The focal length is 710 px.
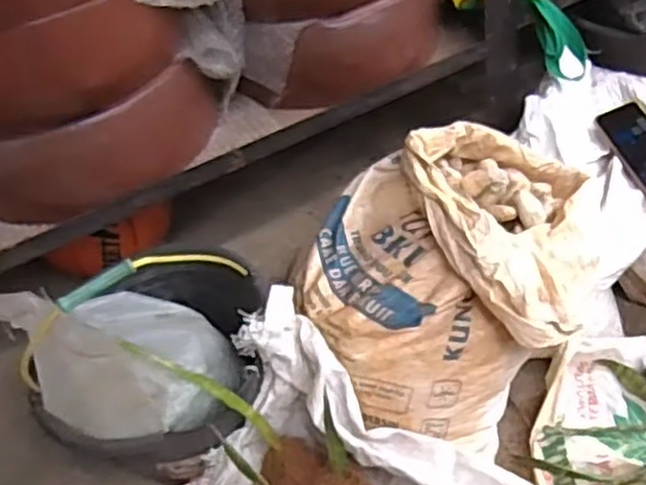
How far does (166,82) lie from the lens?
2.701 ft

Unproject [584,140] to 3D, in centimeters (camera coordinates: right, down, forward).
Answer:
(38.5, -15.0, 100.0)

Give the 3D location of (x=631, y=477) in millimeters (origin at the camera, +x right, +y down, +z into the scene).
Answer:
(367, 281, 819)

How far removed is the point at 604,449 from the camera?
2.755 feet

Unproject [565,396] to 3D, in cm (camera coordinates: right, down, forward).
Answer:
(31.3, 19.9, 89.3)

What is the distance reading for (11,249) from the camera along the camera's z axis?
0.826 meters

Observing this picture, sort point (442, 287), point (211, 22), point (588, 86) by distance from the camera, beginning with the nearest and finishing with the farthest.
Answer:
1. point (442, 287)
2. point (211, 22)
3. point (588, 86)

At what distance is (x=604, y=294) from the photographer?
3.045 feet

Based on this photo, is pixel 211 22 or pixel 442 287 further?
pixel 211 22

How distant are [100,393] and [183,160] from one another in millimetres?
294

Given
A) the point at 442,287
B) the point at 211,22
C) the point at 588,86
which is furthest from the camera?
the point at 588,86

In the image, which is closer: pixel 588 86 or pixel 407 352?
pixel 407 352

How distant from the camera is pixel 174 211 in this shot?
1.159 metres

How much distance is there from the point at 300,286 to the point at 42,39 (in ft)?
1.255

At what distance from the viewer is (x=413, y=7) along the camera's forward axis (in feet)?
2.999

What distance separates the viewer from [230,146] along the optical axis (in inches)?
35.47

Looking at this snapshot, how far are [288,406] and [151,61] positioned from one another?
431mm

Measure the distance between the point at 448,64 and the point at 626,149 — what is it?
0.294 meters

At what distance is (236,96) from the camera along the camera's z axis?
3.068 feet

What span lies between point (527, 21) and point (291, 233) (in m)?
0.540

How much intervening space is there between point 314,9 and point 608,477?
661 millimetres

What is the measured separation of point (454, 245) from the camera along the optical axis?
2.512 feet

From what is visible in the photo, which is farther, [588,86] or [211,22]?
[588,86]
